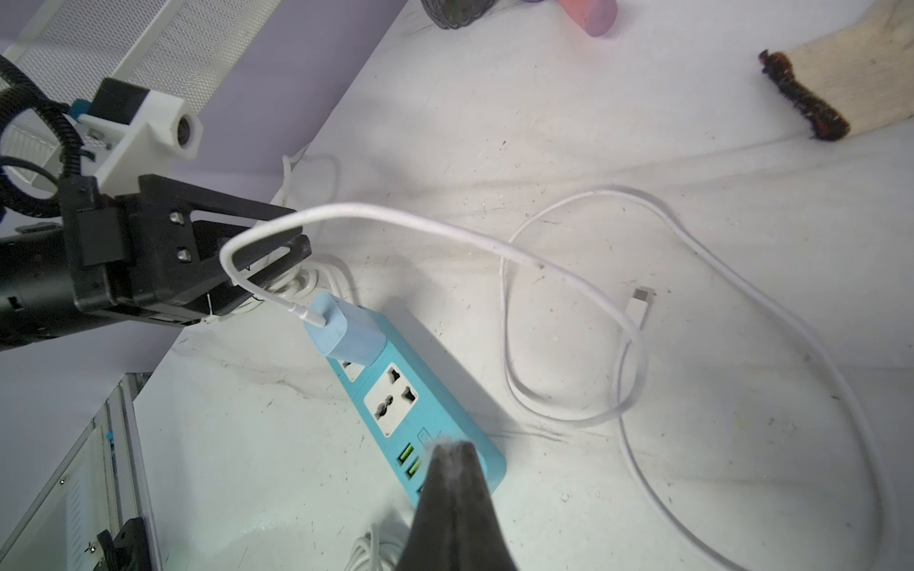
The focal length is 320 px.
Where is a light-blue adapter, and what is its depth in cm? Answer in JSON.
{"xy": [343, 331], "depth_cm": 20.7}
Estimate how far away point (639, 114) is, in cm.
24.2
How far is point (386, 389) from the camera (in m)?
0.22
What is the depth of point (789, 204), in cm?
18.1
